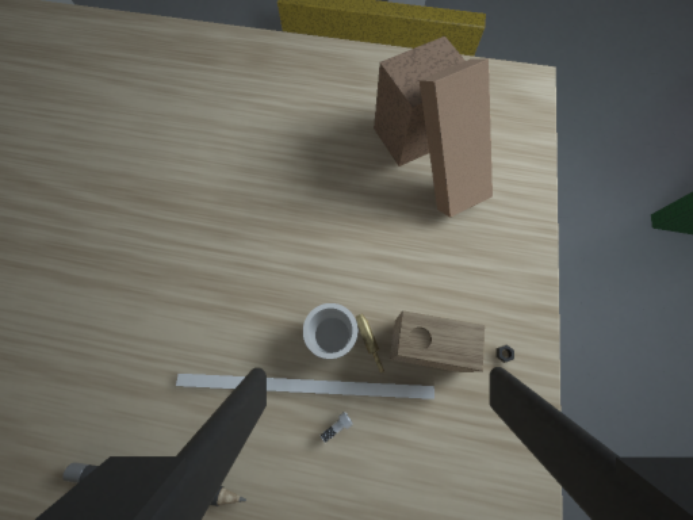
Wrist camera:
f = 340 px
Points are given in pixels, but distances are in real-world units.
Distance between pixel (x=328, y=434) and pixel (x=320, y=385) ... 4 cm
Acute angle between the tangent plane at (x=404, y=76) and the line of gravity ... 90°
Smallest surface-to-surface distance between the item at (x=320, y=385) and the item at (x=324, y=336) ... 2 cm
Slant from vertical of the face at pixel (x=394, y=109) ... 0°
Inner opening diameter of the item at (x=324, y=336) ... 4 cm
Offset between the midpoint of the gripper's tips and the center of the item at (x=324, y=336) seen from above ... 5 cm
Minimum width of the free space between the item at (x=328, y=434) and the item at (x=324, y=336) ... 4 cm
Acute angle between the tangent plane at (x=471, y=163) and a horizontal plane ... 54°
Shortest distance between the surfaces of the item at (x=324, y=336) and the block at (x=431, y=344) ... 3 cm
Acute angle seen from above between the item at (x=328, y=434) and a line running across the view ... 36°
